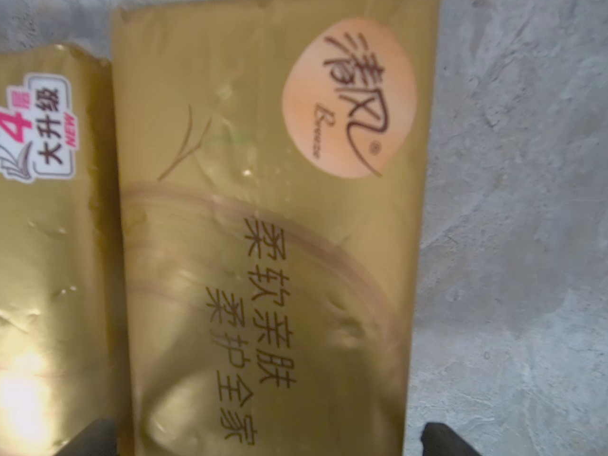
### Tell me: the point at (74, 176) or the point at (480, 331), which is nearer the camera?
From the camera's viewpoint, the closer of the point at (74, 176) and the point at (480, 331) is the point at (74, 176).

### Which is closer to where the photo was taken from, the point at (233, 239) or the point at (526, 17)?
Between the point at (233, 239) and the point at (526, 17), the one more in the foreground is the point at (233, 239).

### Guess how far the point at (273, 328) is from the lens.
Relative to the camera, the point at (273, 328) sits at a depth of 8.0 cm.

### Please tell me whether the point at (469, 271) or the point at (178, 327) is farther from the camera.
Of the point at (469, 271) and the point at (178, 327), the one farther from the camera is the point at (469, 271).

